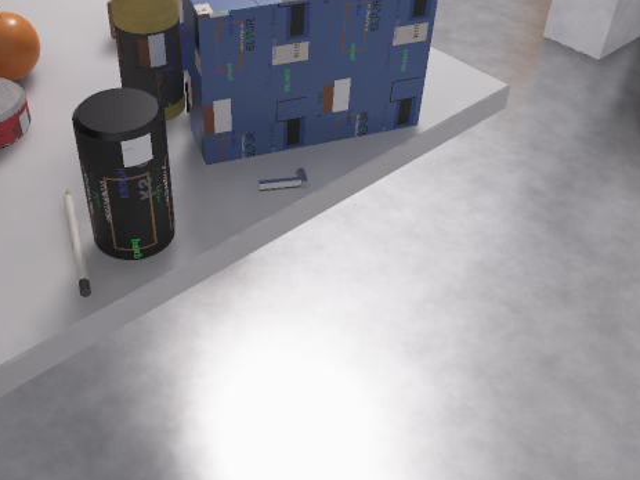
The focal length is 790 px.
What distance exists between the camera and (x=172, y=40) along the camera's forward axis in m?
0.711

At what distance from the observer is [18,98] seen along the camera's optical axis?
28.12 inches

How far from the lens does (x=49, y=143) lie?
0.724 m

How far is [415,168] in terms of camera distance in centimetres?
172.8

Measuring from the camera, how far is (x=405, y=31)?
2.274 ft

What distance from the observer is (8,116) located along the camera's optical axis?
27.51 inches

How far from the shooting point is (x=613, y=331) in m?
1.413

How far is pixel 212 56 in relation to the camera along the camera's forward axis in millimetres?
639

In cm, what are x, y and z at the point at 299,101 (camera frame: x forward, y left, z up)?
(70.1, 1.9, 12.3)

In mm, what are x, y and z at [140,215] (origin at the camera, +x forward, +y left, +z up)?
(583, 134, 19)

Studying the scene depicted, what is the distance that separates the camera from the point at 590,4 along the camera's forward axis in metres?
2.043

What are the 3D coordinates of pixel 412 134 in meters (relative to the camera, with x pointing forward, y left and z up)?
(0.760, -0.087, 0.100)
